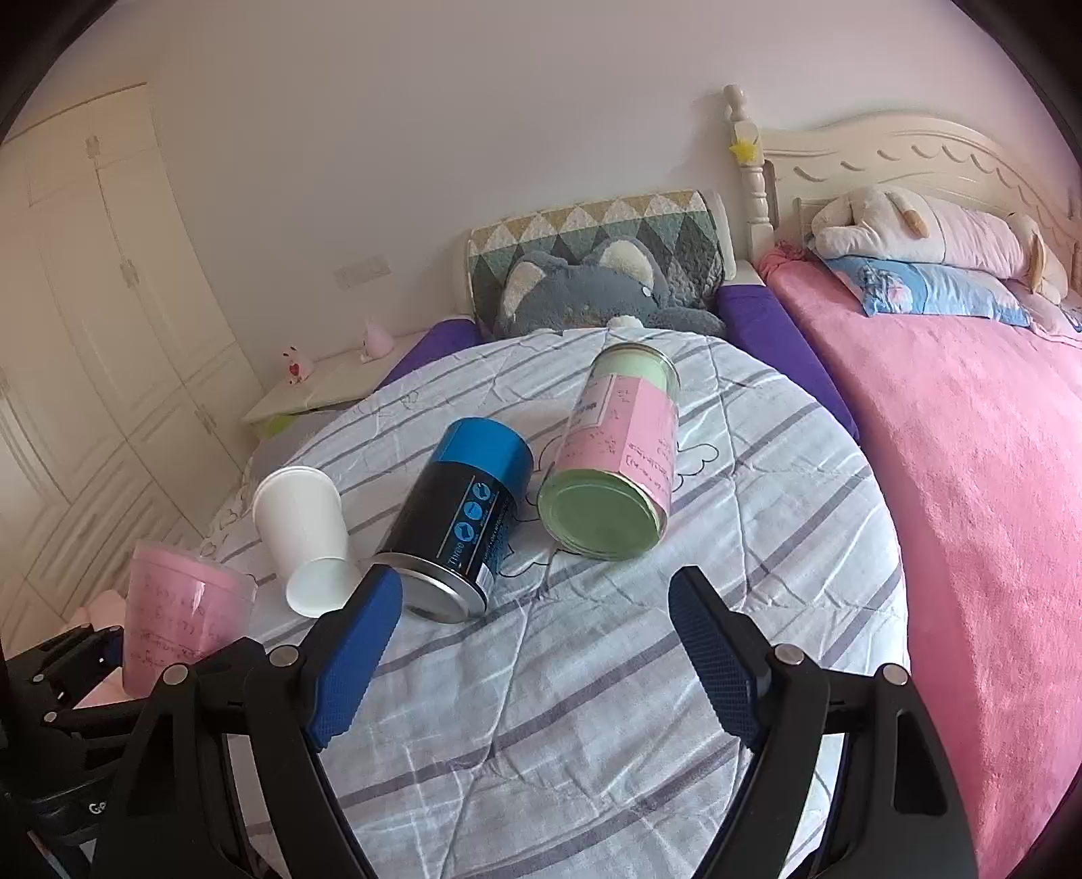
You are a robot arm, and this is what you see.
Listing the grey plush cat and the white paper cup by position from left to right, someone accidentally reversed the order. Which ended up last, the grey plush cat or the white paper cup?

the white paper cup

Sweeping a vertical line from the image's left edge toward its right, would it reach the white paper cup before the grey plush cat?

yes

